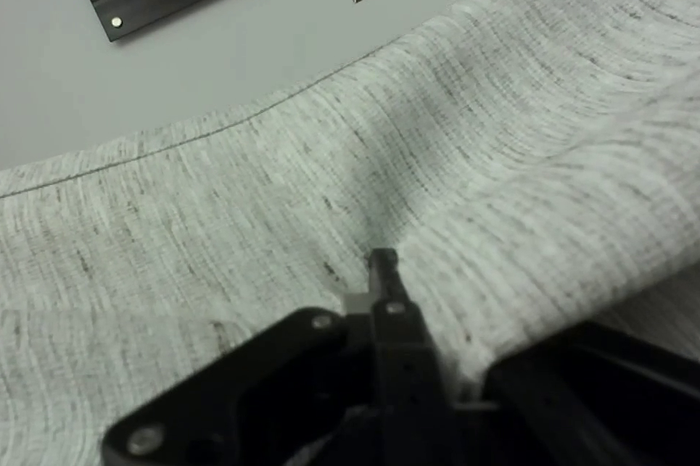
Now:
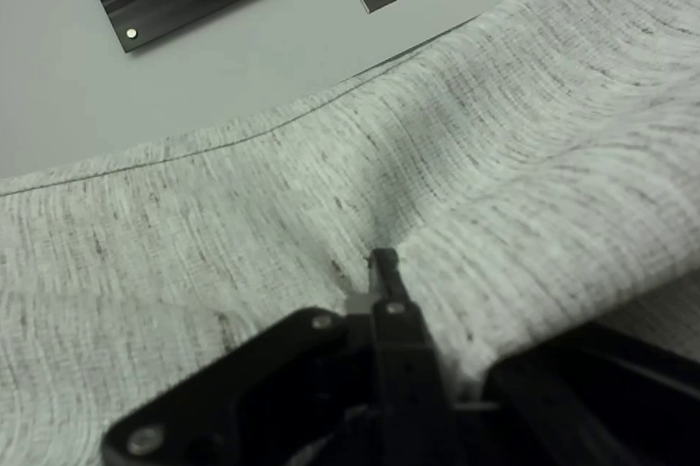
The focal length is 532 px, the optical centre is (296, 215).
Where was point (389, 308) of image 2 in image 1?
on the gripper
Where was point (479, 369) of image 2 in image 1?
on the gripper
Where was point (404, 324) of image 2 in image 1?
on the gripper
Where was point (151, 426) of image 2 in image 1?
on the gripper
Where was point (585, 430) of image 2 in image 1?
on the gripper
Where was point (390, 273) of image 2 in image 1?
on the gripper
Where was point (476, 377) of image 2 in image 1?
on the gripper
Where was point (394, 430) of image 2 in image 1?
on the gripper
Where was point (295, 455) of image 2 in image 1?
on the gripper
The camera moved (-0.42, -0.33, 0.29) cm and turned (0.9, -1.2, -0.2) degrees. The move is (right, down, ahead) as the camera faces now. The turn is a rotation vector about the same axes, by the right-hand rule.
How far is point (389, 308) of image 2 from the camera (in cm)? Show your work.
Match in image 1: it moves with the camera, so can't triangulate
Depth ≈ 12.6 cm
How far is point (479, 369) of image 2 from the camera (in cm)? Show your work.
Match in image 1: it moves with the camera, so can't triangulate
Depth ≈ 10.2 cm
